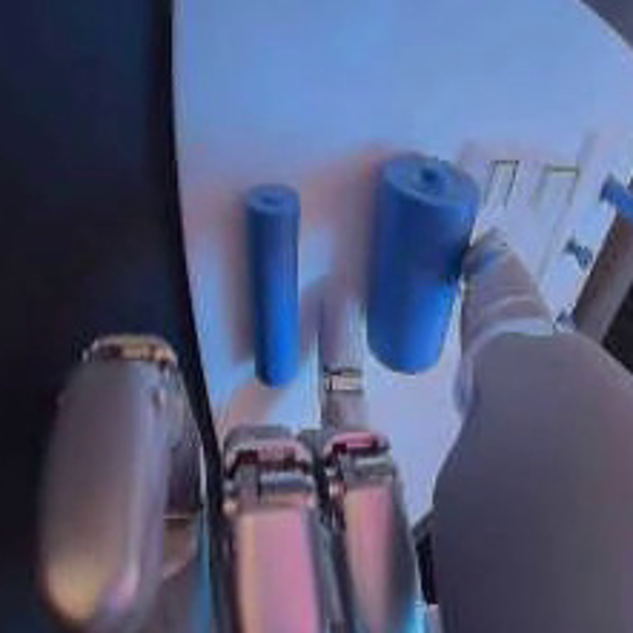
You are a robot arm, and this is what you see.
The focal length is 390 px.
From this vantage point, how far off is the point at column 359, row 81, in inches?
4.1 in.

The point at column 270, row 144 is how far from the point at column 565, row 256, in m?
0.246 m.

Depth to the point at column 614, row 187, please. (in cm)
21.5 cm.

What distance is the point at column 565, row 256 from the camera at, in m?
0.249 m.

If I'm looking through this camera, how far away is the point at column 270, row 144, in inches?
4.0 in.

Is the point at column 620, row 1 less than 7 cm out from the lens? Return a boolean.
False

